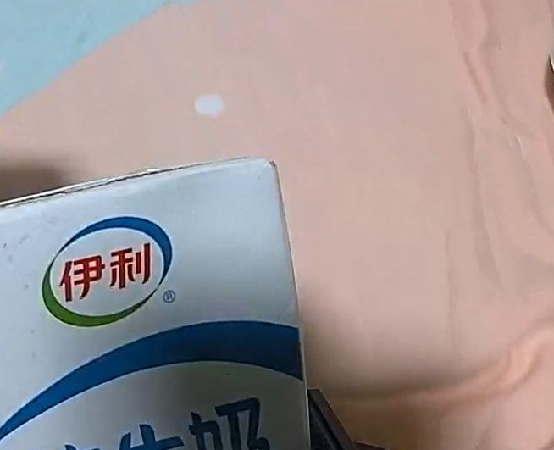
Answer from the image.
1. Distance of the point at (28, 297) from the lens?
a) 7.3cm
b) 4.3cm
a) 7.3cm
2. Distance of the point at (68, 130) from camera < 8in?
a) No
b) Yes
a) No
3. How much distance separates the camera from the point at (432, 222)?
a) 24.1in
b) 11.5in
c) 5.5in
b) 11.5in
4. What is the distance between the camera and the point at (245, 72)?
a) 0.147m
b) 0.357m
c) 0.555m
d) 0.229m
b) 0.357m
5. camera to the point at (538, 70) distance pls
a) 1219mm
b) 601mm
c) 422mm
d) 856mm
c) 422mm
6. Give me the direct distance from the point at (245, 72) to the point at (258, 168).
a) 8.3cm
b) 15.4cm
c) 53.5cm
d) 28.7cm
d) 28.7cm
